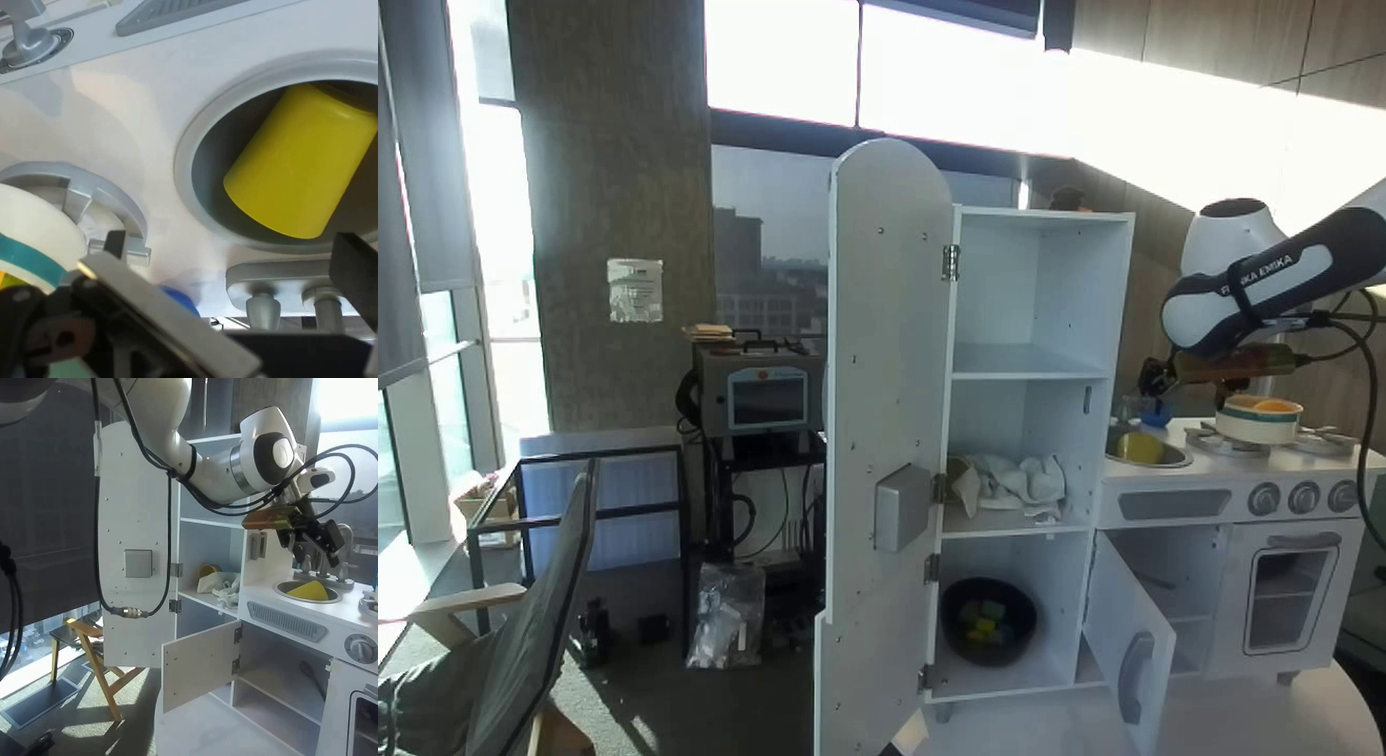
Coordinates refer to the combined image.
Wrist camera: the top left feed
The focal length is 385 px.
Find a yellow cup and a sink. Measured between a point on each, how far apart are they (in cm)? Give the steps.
Yellow cup: pixel (303, 163), depth ≈ 22.8 cm
Sink: pixel (184, 164), depth ≈ 24.2 cm
Difference across the image ≈ 7.0 cm
Depth difference = 24.2 − 22.8 = 1.4 cm
Straight-line distance = √(difference across the image² + depth difference²) = √(7.0² + 1.4²) = 7.1 cm
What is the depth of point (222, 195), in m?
0.269
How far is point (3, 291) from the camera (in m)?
0.102
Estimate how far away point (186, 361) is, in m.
0.076
